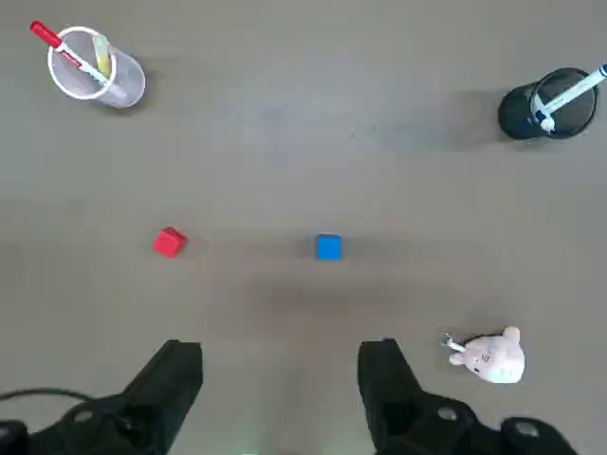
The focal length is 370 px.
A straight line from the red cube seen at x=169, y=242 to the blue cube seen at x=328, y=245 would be 25.2 cm long.
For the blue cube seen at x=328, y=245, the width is 3.9 cm.
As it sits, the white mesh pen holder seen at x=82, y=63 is 13.4 cm tall.
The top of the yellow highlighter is 10.8 cm above the work surface.
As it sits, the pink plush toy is 7.2 cm tall.
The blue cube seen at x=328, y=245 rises 3.4 cm from the work surface.
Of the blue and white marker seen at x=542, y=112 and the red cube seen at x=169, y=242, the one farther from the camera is the red cube.
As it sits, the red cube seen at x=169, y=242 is 3.5 cm tall.
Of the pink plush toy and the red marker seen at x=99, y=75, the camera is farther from the pink plush toy.
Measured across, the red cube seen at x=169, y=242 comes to 4.0 cm.
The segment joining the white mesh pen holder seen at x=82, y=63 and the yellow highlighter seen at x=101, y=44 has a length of 3.4 cm.
